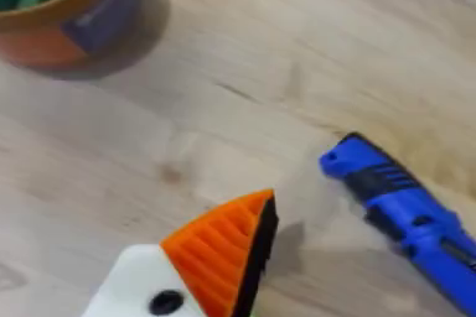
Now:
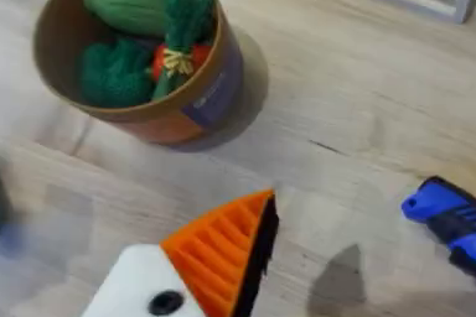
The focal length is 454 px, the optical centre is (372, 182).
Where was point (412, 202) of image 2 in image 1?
[332, 158]
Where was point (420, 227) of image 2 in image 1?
[336, 183]
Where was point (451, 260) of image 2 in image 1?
[366, 219]
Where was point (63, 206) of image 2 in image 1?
out of view
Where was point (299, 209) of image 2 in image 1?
[202, 158]
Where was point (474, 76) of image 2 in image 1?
[398, 34]
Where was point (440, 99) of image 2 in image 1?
[363, 54]
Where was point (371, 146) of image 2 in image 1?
[287, 96]
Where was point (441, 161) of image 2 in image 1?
[360, 119]
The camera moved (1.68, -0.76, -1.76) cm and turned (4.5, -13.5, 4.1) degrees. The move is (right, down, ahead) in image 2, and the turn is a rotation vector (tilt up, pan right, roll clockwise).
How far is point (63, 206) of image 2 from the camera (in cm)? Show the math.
Match in image 1: out of view, so can't triangulate
Estimated depth ≈ 39.7 cm
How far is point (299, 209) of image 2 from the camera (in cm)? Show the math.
Match in image 1: (202, 158)
Lens distortion: small
With the camera's turn undone = (202, 158) rotated by (-4.5, 13.5, -4.1) degrees = (316, 202)
Parallax in x = 316 - 299 = 17 px
Pixels from centre = 316 - 372 = -56 px
Depth = (focal length * move right - pixels from centre * move ahead) / parallax = (454 * 1.68 - (-56) * (-1.76)) / 17 = (762.72 - 98.56) / 17 = 664.16 / 17 = 39.1 cm
